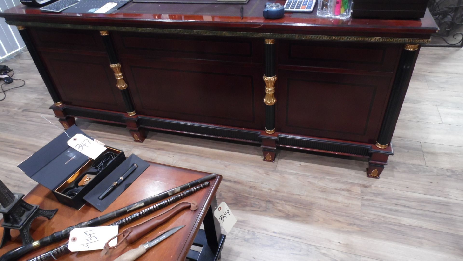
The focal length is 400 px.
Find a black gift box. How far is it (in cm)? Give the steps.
Pixel: (66, 167)
Edges: (17, 166), (123, 160)
Size in the image = sqrt((123 - 17)**2 + (166 - 160)**2) = 106 px
Physical size ~ 25.4 cm
Distance from the camera = focal length * physical size / size in the image = 400 * 25.4 / 106 = 95.8 cm
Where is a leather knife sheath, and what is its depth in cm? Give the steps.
Pixel: (154, 222)
Edges: (125, 237), (193, 203)
Size in the image = sqrt((193 - 125)**2 + (237 - 203)**2) = 76 px
Physical size ~ 16.5 cm
Distance from the camera = focal length * physical size / size in the image = 400 * 16.5 / 76 = 86.8 cm
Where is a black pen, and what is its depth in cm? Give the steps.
Pixel: (118, 181)
Edges: (99, 199), (137, 165)
Size in the image = sqrt((137 - 99)**2 + (199 - 165)**2) = 51 px
Physical size ~ 12.4 cm
Distance from the camera = focal length * physical size / size in the image = 400 * 12.4 / 51 = 97.3 cm
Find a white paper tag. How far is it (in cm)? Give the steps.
Pixel: (91, 237)
Edges: (69, 242), (117, 233)
Size in the image = sqrt((117 - 69)**2 + (242 - 233)**2) = 49 px
Physical size ~ 10.3 cm
Distance from the camera = focal length * physical size / size in the image = 400 * 10.3 / 49 = 84.1 cm
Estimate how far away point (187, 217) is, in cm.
87.9
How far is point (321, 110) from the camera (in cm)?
131.5
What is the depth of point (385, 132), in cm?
126.8
